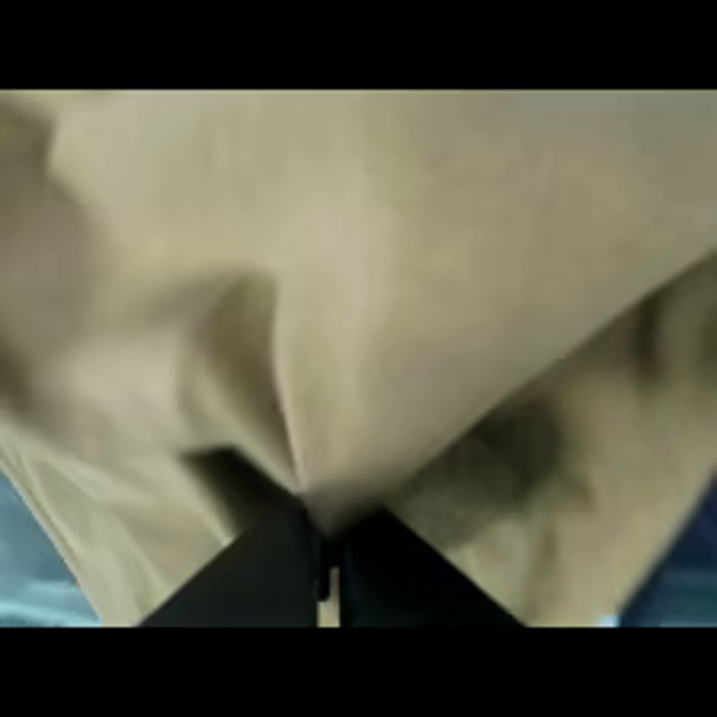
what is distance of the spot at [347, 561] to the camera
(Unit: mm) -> I'd estimate 142 mm.
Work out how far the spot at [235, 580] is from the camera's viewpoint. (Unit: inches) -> I'd estimate 4.2 in.
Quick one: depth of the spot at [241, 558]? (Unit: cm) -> Maybe 11.6 cm.
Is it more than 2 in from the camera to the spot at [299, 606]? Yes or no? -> yes
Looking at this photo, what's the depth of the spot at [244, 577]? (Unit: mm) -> Depth: 109 mm.
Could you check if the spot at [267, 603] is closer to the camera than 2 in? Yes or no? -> no
